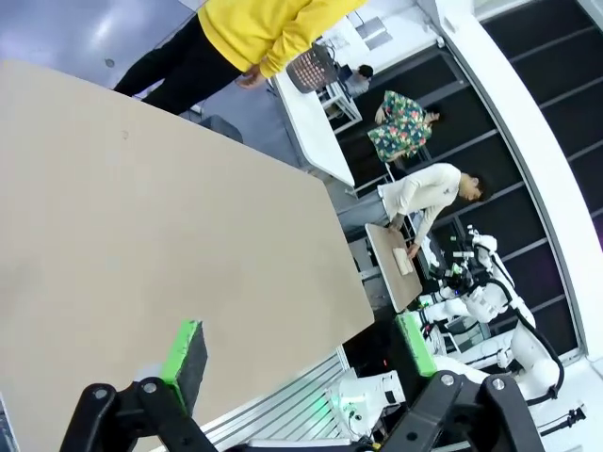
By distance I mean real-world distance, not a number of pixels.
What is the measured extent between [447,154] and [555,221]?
4.309 feet

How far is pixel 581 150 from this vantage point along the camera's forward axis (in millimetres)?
2504

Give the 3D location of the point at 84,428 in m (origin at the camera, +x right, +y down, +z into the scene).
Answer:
(-0.060, 0.055, 0.069)

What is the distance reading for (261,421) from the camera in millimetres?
722

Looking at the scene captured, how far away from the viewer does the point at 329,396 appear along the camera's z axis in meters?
1.001

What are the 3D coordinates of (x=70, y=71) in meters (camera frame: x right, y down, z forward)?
(-1.249, -0.870, 1.408)

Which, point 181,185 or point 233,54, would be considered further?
point 233,54

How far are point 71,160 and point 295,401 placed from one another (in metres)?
0.795

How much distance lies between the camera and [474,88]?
3068 millimetres

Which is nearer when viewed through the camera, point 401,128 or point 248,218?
point 248,218

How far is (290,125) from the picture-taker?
1.377 m

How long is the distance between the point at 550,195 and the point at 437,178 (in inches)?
63.18

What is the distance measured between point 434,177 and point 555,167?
171.8 cm

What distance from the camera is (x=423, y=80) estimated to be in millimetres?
3328

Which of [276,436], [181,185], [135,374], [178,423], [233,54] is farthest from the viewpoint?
[233,54]

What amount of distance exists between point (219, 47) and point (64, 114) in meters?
0.760

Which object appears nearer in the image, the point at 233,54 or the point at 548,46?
the point at 233,54

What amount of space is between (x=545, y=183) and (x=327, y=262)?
2870 mm

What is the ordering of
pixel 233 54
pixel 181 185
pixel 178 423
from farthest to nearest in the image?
1. pixel 233 54
2. pixel 181 185
3. pixel 178 423

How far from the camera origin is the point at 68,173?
1.320ft

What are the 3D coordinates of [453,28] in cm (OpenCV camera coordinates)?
(170.1, -225.6, 306.7)

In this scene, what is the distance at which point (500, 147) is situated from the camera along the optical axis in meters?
2.976

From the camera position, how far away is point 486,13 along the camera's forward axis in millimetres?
2850
